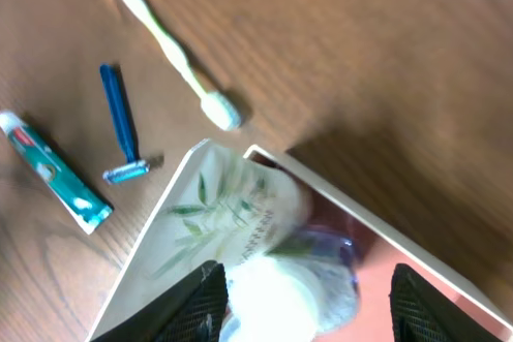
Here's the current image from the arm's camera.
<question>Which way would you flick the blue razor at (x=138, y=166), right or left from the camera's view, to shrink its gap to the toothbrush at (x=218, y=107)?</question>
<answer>right</answer>
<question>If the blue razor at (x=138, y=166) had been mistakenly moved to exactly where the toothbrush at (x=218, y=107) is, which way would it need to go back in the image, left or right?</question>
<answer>left</answer>
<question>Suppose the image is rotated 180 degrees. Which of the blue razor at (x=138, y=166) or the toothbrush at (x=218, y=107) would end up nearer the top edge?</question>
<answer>the blue razor</answer>
